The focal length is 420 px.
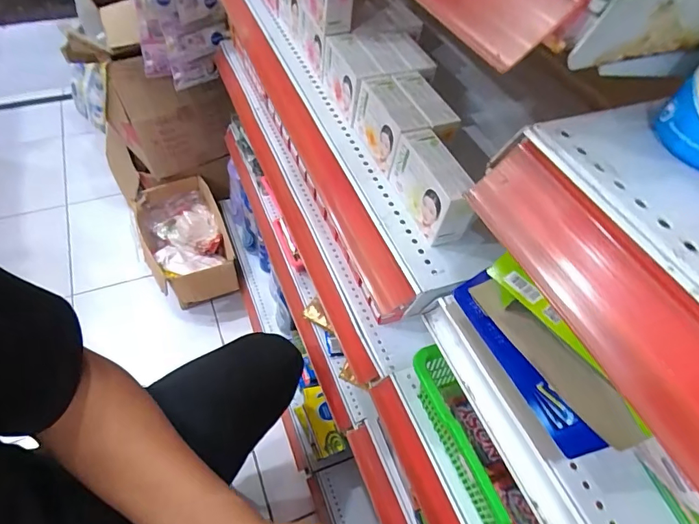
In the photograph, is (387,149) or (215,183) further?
(215,183)

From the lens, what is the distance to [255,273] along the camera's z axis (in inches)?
49.11

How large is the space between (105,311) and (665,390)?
54.89 inches

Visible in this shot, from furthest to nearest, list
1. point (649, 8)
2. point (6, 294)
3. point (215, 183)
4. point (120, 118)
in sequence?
point (215, 183) > point (120, 118) > point (6, 294) > point (649, 8)

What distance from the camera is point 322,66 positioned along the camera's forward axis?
0.54 m

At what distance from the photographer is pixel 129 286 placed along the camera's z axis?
1.25 metres

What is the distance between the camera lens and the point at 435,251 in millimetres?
404

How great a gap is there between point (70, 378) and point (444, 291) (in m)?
0.36

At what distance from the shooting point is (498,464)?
43.8 cm

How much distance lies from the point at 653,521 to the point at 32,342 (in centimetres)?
48.9

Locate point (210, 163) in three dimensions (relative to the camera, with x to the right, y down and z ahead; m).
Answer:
(-0.451, -0.321, 1.328)

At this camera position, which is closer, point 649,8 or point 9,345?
point 649,8

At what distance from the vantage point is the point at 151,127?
1.17m

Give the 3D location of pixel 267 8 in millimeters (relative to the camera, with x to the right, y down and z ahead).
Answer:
(-134, -409, 669)

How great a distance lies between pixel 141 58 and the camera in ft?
3.37

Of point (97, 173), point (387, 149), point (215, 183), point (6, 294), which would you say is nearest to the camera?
point (6, 294)

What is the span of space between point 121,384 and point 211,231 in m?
0.95

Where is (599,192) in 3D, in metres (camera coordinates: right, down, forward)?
(0.111, -0.031, 0.203)

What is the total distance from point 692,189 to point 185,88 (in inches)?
44.13

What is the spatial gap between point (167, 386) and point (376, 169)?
1.526ft

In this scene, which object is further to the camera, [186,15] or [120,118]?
[120,118]

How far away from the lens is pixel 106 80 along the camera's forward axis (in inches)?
40.53

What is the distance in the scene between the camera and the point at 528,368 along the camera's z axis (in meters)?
0.31
